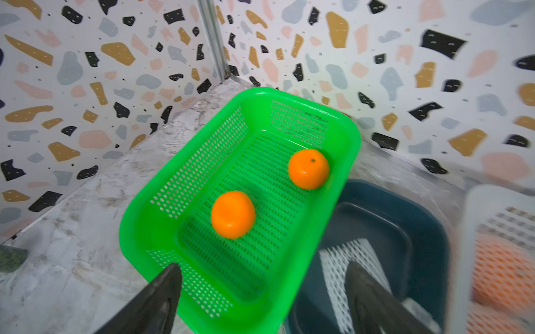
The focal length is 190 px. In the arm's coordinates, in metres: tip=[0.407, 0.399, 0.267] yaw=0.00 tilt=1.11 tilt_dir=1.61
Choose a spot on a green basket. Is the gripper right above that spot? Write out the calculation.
Green basket: pixel (244, 275)
Going straight down, the gripper lands at: (275, 297)
Offset right in the image ~ -0.053 m
Offset up in the image ~ 0.035 m
Image right, in the arm's axes = (cos(yaw), sin(yaw)) = (cos(0.00), sin(0.00)) = (1.000, 0.000)
Image up, in the arm's axes = (-sin(yaw), cos(yaw)) = (0.000, 1.000)
Move = offset right * image right + offset up * image up = -0.053 * (1.000, 0.000) + 0.035 * (0.000, 1.000) = (-0.053, 0.035) m
Goal = tip + move = (0.407, 0.399) + (-0.053, 0.035) = (0.354, 0.434) m
Distance to move = sqrt((-0.053)**2 + 0.035**2) = 0.064 m
Lined up (within 0.02 m)? 0.064 >= 0.02, so no
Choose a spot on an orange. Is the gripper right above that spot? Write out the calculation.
Orange: pixel (233, 209)
Going straight down, the gripper lands at: (275, 297)
Offset right in the image ~ -0.066 m
Offset up in the image ~ 0.113 m
Image right, in the arm's axes = (cos(yaw), sin(yaw)) = (cos(0.00), sin(0.00)) = (1.000, 0.000)
Image up, in the arm's axes = (-sin(yaw), cos(yaw)) = (0.000, 1.000)
Move = offset right * image right + offset up * image up = -0.066 * (1.000, 0.000) + 0.113 * (0.000, 1.000) = (-0.066, 0.113) m
Goal = tip + move = (0.407, 0.399) + (-0.066, 0.113) = (0.341, 0.512) m
Distance to move = sqrt((-0.066)**2 + 0.113**2) = 0.131 m
Lined up (within 0.02 m)? 0.131 >= 0.02, so no
